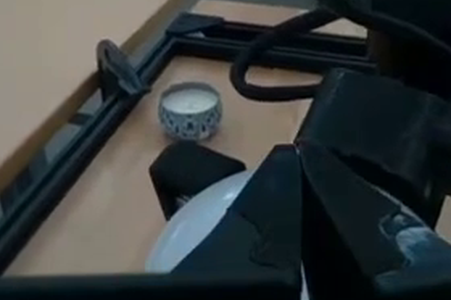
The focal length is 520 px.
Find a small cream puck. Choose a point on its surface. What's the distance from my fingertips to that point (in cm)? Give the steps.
Where the fingertips would meet: at (300, 168), depth: about 11.0 cm
Small cream puck: at (189, 112), depth: about 51.7 cm
Forward = object depth - fingertip depth = 51.7 - 11.0 = 40.7 cm
Right of the fingertips: about -7.2 cm
Down from the fingertips: about 1.6 cm
Straight-line distance = sqrt(forward^2 + right^2 + down^2) = sqrt(40.7^2 + (-7.2)^2 + 1.6^2) = 41.4 cm
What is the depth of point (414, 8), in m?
0.20
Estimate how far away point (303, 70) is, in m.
0.66
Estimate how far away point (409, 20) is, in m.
0.20
